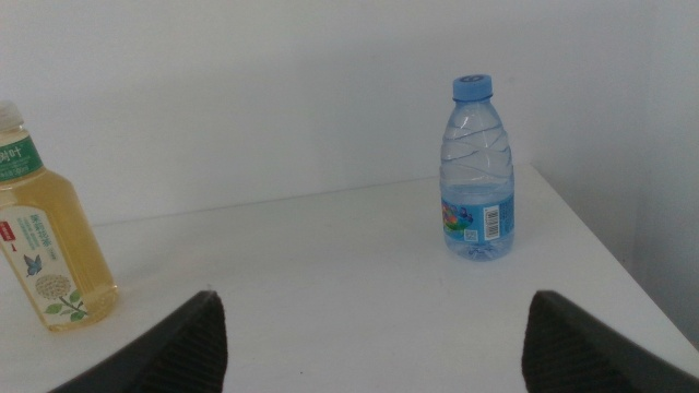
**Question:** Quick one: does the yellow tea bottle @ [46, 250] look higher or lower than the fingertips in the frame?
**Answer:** The yellow tea bottle @ [46, 250] is higher in the frame.

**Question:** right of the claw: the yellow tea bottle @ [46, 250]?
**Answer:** nope

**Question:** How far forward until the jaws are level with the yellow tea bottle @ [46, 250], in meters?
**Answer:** Something like 0.282 meters.

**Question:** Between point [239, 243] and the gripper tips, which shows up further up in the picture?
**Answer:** In the picture, point [239, 243] appears further up.

